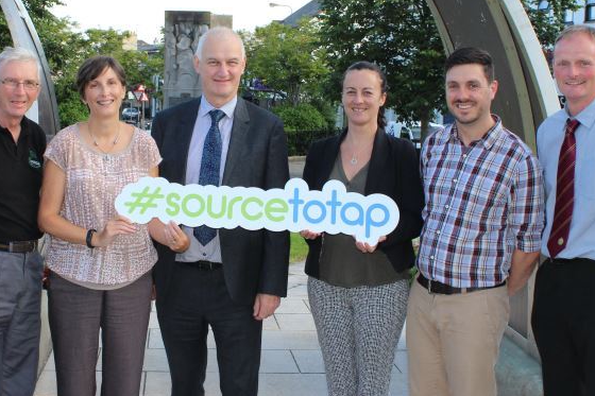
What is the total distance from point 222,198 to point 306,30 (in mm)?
38373

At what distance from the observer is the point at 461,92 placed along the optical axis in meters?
3.41

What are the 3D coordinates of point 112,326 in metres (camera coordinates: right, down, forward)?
(-0.79, 0.55, 3.53)

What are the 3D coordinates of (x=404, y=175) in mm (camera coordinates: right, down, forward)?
(459, -99, 3634)

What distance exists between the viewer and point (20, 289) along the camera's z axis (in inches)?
137

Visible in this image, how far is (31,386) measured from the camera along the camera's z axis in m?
3.68

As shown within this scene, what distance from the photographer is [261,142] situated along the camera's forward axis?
3.62 m

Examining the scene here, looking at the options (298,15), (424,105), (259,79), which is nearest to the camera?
(424,105)

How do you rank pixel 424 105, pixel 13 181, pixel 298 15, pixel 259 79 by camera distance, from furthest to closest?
pixel 298 15, pixel 259 79, pixel 424 105, pixel 13 181

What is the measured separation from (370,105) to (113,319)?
4.66ft

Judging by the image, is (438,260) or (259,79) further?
(259,79)

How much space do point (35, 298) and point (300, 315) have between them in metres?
4.13

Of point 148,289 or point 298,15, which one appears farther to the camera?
point 298,15

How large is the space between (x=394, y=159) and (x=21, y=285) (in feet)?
5.54

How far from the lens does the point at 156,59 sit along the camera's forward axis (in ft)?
221

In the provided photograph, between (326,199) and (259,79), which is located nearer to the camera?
(326,199)

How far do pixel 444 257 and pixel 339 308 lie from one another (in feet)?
1.77

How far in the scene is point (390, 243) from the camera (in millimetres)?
3585

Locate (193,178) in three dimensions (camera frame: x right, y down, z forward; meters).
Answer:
(-0.46, -0.08, 3.64)

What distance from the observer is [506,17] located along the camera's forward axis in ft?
15.3

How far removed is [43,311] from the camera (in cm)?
565

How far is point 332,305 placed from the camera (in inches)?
146

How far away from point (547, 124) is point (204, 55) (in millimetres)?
1514
